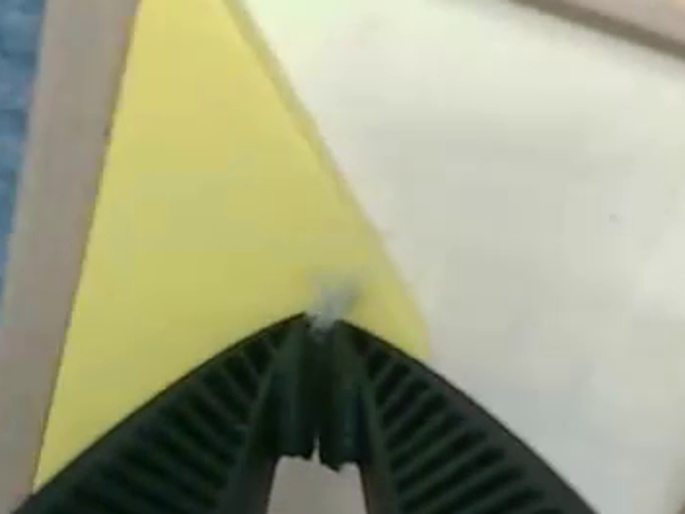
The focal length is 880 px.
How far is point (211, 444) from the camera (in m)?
0.10
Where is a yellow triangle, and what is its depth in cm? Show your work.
Position in the image: (224, 219)
Opposite edges: (99, 189), (385, 251)
Span in pixels = sqrt((385 - 99)^2 + (251 - 189)^2) = 293 px
Actual span ≈ 3.7 cm
Distance = focal length * actual span / span in pixels = 880 * 3.7 / 293 = 11.1 cm
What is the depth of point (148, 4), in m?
0.10
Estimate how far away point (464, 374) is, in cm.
12.6
